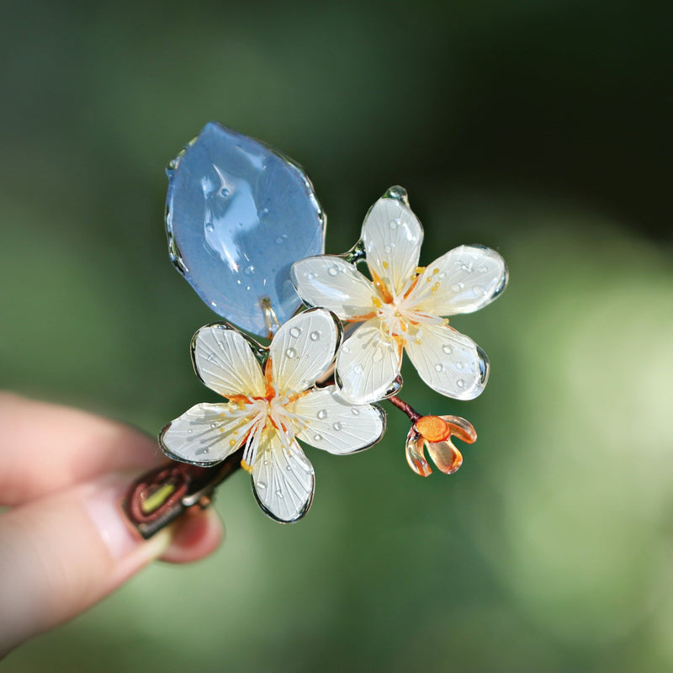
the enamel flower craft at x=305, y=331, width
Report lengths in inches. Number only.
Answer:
2
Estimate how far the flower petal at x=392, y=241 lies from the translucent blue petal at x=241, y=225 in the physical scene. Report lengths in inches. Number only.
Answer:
1
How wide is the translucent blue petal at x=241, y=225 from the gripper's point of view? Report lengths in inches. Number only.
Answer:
1
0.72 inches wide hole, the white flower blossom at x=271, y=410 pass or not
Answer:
No.
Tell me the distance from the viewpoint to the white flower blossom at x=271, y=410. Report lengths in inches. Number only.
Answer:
6
